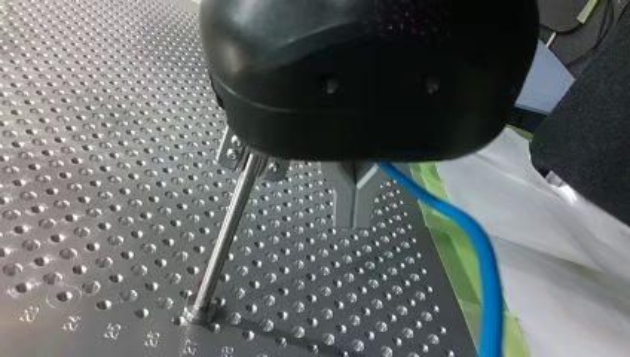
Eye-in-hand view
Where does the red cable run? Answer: The cable is blue, on the right.
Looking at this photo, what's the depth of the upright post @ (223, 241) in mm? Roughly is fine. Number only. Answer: 232
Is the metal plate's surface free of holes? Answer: No, it's full of holes.
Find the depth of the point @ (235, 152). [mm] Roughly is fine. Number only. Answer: 199
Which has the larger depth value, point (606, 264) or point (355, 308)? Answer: point (606, 264)
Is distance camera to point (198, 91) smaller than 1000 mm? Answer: yes
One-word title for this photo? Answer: Workbench
